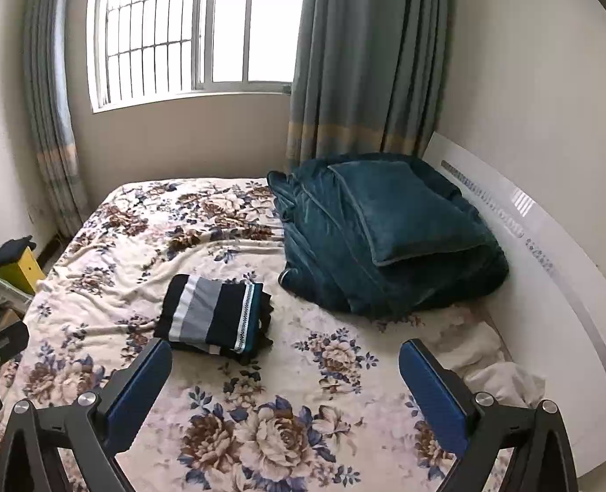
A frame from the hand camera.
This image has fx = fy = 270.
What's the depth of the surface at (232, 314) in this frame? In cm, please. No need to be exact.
Maybe 69 cm.
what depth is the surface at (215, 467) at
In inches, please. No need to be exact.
The surface at (215, 467) sits about 17 in away.
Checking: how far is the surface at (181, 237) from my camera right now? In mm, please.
Somewhere near 1031 mm.
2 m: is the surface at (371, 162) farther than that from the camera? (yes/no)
no
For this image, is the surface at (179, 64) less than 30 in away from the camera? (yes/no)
no
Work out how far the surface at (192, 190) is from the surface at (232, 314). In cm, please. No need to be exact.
It comes to 90 cm.
